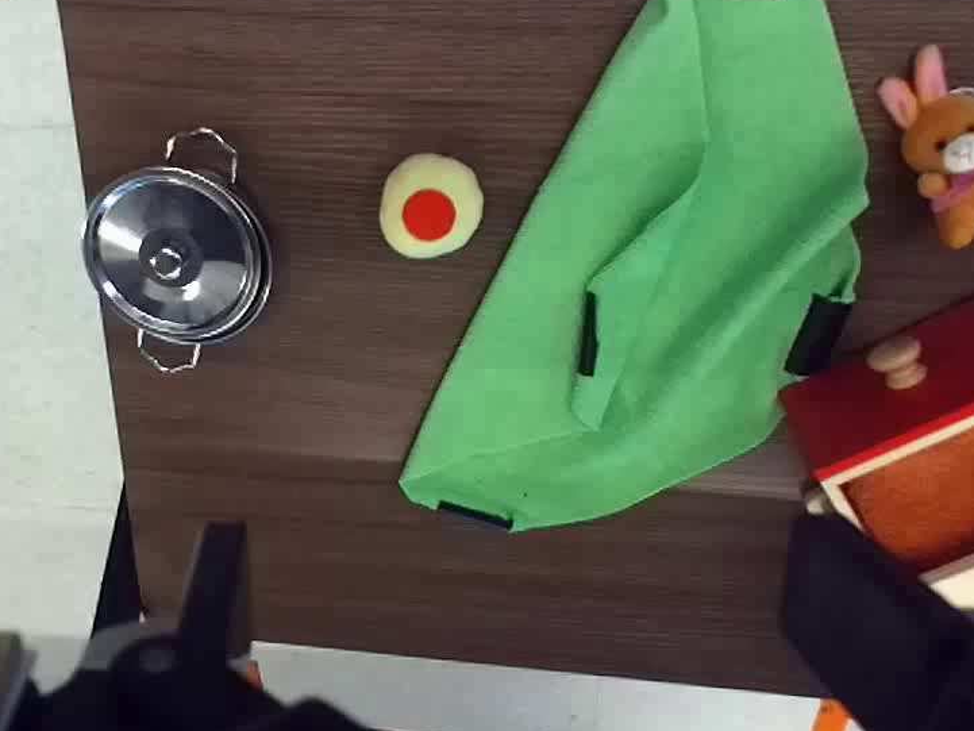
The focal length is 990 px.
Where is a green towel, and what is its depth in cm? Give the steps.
Position in the image: (707, 269)
Edges: (534, 199), (809, 341)
Apparent size = sqrt((809 - 534)^2 + (341 - 199)^2) = 309 px
Real size: about 16.8 cm
Depth = focal length * real size / apparent size = 990 * 16.8 / 309 = 53.8 cm
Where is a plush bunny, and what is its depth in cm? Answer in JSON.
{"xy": [963, 147], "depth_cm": 44.4}
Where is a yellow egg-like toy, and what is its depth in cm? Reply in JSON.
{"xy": [431, 207], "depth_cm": 51.9}
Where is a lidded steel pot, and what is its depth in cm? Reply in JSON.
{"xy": [177, 253], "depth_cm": 54.2}
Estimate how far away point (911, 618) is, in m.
0.127
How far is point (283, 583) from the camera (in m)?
0.700
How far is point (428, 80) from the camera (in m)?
0.509
